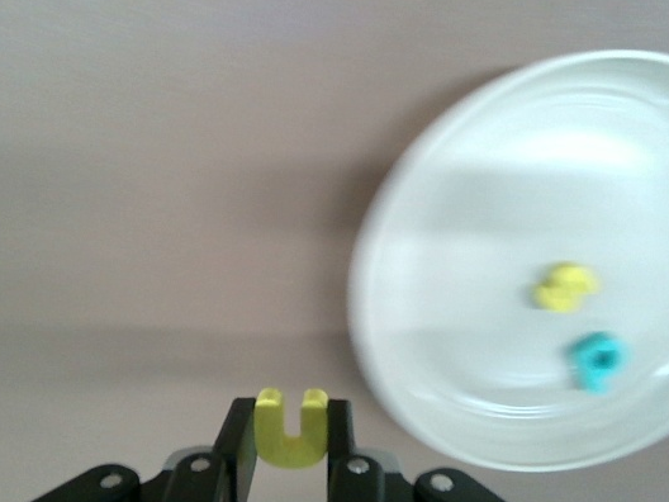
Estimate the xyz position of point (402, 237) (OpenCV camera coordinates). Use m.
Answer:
(0.029, -0.006, 0.215)

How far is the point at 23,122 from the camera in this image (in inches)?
7.78

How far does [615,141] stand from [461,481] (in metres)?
0.175

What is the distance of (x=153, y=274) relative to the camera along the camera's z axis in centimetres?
22.3

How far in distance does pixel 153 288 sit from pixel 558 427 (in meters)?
0.217

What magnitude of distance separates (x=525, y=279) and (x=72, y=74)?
218 millimetres

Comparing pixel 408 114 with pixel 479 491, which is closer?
pixel 479 491

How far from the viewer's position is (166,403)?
0.801 feet

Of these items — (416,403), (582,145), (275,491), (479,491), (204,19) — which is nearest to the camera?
(479,491)

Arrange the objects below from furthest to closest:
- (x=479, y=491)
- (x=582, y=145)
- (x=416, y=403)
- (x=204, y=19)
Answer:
(x=416, y=403)
(x=582, y=145)
(x=204, y=19)
(x=479, y=491)

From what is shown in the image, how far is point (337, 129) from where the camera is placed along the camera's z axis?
0.687 ft

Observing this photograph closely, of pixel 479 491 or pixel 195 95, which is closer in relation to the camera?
pixel 479 491

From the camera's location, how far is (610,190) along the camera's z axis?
22.5 cm

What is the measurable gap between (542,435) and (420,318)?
0.097 m

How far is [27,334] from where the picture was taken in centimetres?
22.6

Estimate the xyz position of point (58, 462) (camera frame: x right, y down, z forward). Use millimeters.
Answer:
(-143, 110, 249)

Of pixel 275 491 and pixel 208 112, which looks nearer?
pixel 208 112

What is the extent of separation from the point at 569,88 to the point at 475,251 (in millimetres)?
78

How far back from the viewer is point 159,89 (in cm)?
19.8

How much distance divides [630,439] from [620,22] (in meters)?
0.200

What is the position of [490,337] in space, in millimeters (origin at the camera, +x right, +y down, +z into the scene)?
(78, 43, 244)

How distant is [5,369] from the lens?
0.757ft

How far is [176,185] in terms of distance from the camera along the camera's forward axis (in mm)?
211
